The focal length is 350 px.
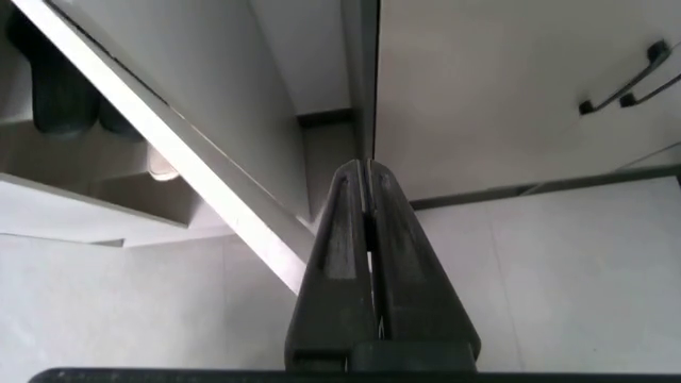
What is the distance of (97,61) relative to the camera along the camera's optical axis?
18.0 cm

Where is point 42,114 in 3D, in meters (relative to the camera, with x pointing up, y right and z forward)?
(0.091, -0.354, 0.411)

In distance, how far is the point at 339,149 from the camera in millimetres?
1089

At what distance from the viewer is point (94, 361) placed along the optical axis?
3.234 ft

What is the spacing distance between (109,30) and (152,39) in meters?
0.054

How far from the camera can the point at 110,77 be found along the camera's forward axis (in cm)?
18.2

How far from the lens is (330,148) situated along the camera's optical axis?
3.588ft

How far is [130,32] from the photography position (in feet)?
0.693

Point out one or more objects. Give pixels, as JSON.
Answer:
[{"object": "door", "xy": [213, 182]}]

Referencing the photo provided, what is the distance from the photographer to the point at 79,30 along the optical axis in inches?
7.22

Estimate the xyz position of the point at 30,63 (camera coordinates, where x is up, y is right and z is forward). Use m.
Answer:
(0.156, -0.379, 0.424)

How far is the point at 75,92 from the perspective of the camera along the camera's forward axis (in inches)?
16.09
